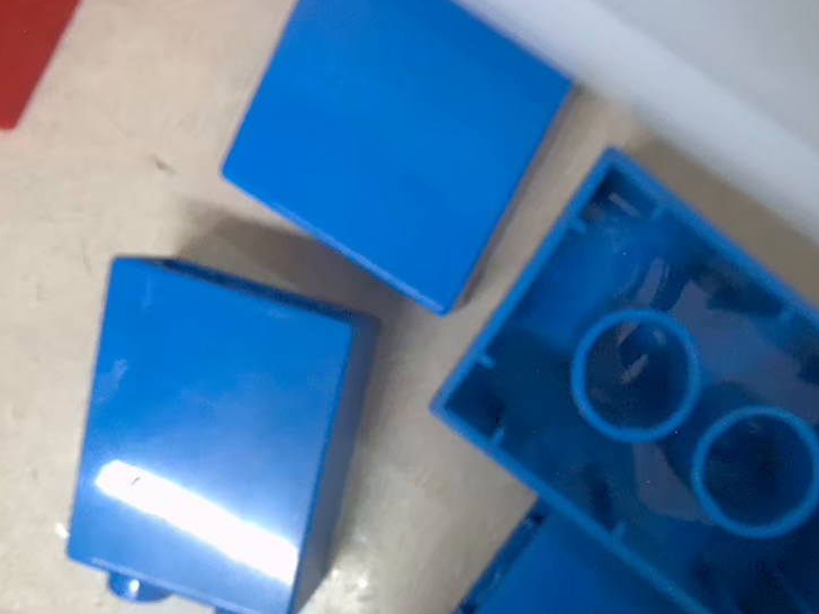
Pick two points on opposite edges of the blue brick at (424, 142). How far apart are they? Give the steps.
Real size ≈ 3.2 cm
Edge pixels: (277, 48), (511, 198)
Size in the image = √((511 − 277)² + (198 − 48)²) = 278 px
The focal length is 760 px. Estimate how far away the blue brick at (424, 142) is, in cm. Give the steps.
Distance = focal length × real size ÷ size in the image = 760 × 3.2 ÷ 278 = 8.7 cm
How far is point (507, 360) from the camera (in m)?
0.089
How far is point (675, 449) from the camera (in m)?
0.087
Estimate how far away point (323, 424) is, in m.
0.096
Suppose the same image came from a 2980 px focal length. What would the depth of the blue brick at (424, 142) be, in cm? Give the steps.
Distance = focal length × real size ÷ size in the image = 2980 × 3.2 ÷ 278 = 34.3 cm
